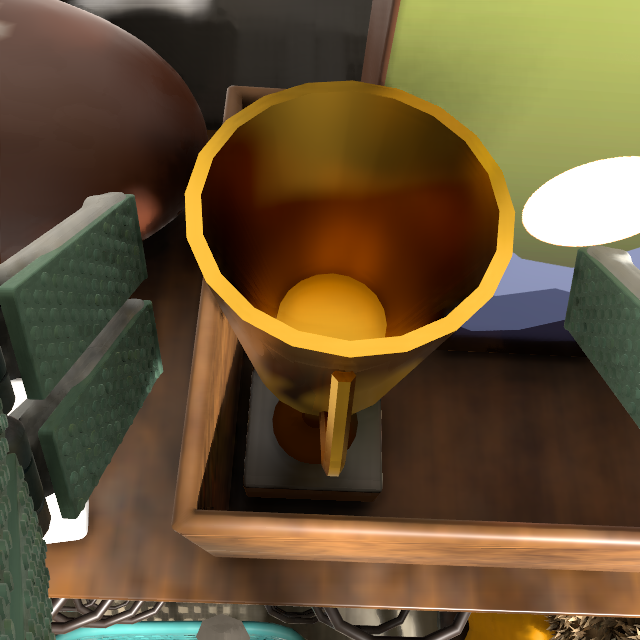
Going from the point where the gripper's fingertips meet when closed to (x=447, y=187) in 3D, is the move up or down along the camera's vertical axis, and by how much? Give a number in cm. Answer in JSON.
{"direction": "up", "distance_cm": 3.4}

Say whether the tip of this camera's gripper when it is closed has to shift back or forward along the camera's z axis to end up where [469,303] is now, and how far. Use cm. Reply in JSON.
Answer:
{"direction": "back", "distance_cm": 3.2}

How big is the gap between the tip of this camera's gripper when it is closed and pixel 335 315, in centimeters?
4.5

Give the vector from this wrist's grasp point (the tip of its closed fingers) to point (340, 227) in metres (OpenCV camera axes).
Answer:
(-0.004, -0.028, 0.034)

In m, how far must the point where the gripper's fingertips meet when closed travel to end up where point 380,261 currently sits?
0.043

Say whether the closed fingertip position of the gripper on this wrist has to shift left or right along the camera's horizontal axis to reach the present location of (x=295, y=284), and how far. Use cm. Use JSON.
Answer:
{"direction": "left", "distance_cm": 2.0}

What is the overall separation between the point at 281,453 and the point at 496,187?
21.4 cm

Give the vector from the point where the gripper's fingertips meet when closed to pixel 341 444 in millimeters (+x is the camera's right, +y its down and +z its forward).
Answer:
(-5, 37, -15)

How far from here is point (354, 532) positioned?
0.735 feet

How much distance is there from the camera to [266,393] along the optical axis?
1.132ft

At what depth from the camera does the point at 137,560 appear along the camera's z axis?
34.5cm

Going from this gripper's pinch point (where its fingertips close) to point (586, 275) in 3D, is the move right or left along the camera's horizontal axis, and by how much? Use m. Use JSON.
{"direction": "right", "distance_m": 0.064}

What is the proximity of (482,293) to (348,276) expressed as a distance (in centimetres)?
8.8

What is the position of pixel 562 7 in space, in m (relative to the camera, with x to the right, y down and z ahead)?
(0.067, -0.087, 0.169)

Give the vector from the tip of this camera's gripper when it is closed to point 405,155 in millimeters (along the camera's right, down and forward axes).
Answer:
(15, -45, 5)

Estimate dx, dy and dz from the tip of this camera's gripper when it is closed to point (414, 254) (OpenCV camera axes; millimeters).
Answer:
(20, -17, 22)

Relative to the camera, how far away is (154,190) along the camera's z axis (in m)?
0.336

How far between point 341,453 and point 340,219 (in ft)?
0.272

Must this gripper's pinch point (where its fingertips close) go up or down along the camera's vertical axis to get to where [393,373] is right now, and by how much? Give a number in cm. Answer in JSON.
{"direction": "down", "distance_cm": 1.8}

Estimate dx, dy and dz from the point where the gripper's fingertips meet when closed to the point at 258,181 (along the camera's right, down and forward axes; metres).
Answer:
(-0.029, -0.037, 0.004)
